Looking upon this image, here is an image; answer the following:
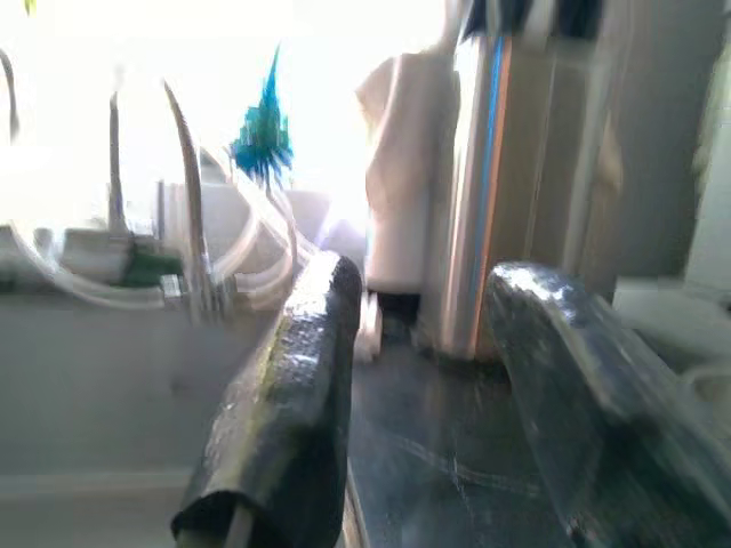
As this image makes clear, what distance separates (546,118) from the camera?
327mm

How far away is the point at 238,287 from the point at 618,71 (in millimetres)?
345

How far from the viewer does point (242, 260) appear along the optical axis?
529mm

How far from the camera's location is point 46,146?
0.47 metres

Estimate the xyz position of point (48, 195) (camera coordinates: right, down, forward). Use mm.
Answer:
(-339, -76, 480)

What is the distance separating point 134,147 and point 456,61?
1.144 feet

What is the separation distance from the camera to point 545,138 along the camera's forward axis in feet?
1.08

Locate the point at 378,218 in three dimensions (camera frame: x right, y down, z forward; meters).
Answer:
(0.012, -0.047, 0.439)

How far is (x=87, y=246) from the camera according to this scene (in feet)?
1.55

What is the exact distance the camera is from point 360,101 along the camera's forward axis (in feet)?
1.47

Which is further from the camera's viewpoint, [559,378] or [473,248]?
[473,248]

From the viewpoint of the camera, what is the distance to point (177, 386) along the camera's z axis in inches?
19.49

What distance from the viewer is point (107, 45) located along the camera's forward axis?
0.45 m

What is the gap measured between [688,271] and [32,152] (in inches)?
28.20

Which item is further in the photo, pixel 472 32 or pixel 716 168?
pixel 716 168

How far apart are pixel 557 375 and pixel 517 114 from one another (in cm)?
29.9

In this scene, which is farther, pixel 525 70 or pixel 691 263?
pixel 691 263

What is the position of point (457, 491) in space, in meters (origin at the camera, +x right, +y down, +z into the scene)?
(0.045, 0.110, 0.222)

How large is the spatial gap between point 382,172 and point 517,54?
15.3cm

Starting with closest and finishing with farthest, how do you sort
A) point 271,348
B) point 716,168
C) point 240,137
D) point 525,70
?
1. point 271,348
2. point 525,70
3. point 240,137
4. point 716,168

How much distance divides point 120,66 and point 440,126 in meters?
0.33

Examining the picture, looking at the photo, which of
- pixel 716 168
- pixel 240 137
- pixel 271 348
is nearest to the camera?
pixel 271 348

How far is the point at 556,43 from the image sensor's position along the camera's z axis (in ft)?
1.06
